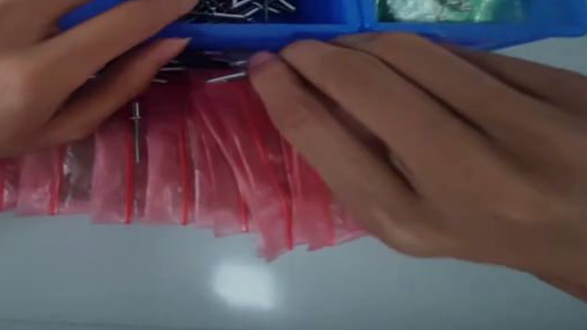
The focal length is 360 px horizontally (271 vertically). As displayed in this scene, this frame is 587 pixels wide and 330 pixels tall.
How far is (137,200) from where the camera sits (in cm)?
17.0

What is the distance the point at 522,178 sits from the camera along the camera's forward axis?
113 mm

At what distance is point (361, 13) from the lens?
16.7cm

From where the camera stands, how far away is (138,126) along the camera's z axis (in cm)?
16.9

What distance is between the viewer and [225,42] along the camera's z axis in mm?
146

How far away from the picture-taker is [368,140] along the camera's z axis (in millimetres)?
126

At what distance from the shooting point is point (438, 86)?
0.121 metres

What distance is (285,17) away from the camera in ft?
0.661

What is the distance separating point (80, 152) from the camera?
16.2 centimetres
